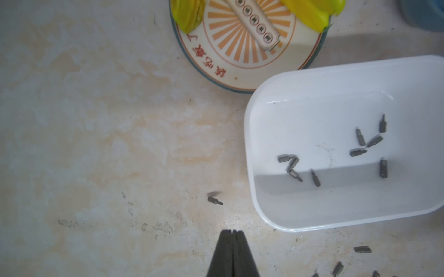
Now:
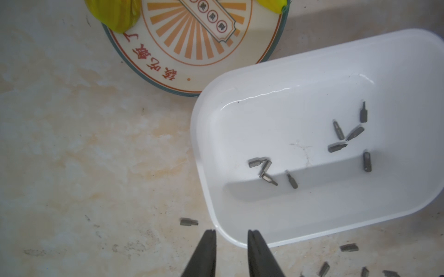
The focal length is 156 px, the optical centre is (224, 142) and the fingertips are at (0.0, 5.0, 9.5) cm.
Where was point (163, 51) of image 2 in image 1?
[216, 53]
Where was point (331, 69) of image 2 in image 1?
[358, 83]
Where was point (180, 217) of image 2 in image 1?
[209, 203]
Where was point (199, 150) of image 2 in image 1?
[250, 140]
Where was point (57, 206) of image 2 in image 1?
[97, 180]
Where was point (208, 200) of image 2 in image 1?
[251, 185]
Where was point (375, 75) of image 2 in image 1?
[394, 92]
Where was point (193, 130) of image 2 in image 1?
[246, 122]
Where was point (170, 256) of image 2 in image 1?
[194, 241]
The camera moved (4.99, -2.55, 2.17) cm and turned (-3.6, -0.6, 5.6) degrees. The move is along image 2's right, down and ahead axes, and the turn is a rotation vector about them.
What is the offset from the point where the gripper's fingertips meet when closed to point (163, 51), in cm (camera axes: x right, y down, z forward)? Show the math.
Same point in image 1: (216, 53)
Lens distortion: small
Corrected for the turn = (216, 53) rotated by (3.6, 0.6, -5.6) degrees = (208, 41)
Parallax in x = 208 − 163 = 45 px
Pixels from centre = 208 − 224 = -16 px
Depth = (focal length × move right − pixels from centre × move ahead) / parallax = (156 × 4.99 − (-16) × 2.17) / 45 = (778.44 − (-34.72)) / 45 = 813.16 / 45 = 18.1 cm
Right of the camera ≈ -7.2 cm
Down from the camera ≈ -10.0 cm
From the fingertips = (right, down, depth) − fingertips = (-7.2, -10.0, 18.1) − (0.0, 5.0, 9.5) = (-7.2, -15.0, 8.6) cm
Between the fingers? no
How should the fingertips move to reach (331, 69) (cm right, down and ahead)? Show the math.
Same point in image 1: (358, 83)
Lens distortion: small
Corrected for the turn = (358, 83) rotated by (3.6, 0.6, -5.6) degrees = (358, 57)
Parallax in x = 358 − 331 = 27 px
Pixels from centre = 358 − 224 = 134 px
Depth = (focal length × move right − pixels from centre × move ahead) / parallax = (156 × 4.99 − 134 × 2.17) / 27 = (778.44 − 290.78) / 27 = 487.66 / 27 = 18.1 cm
Right of the camera ≈ 12.4 cm
Down from the camera ≈ -8.0 cm
From the fingertips = (right, down, depth) − fingertips = (12.4, -8.0, 18.1) − (0.0, 5.0, 9.5) = (12.4, -13.0, 8.6) cm
Between the fingers? no
